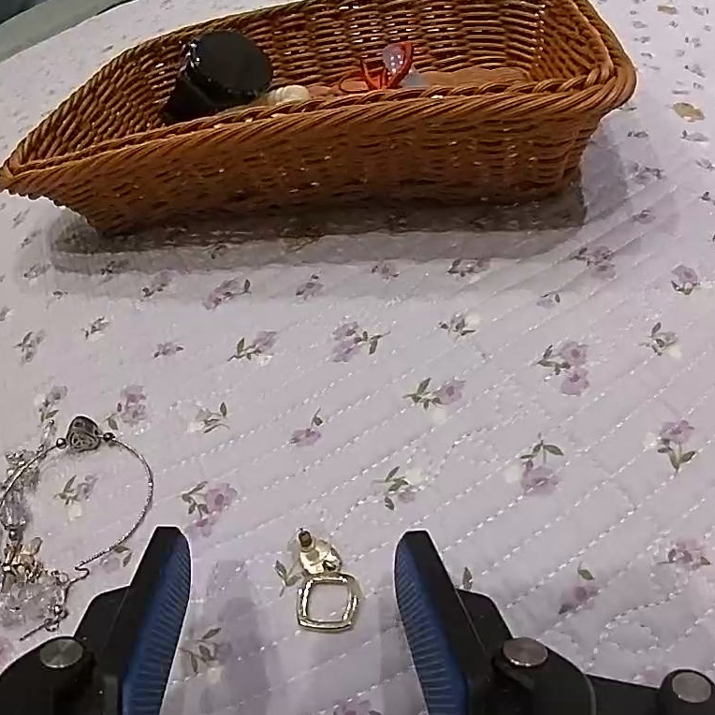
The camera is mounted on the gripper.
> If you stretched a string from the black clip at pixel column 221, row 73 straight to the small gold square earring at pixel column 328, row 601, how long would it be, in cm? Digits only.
23.6
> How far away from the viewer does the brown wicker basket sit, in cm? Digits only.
19.5
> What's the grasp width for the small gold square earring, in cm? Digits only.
1.4
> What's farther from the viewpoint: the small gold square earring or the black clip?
black clip
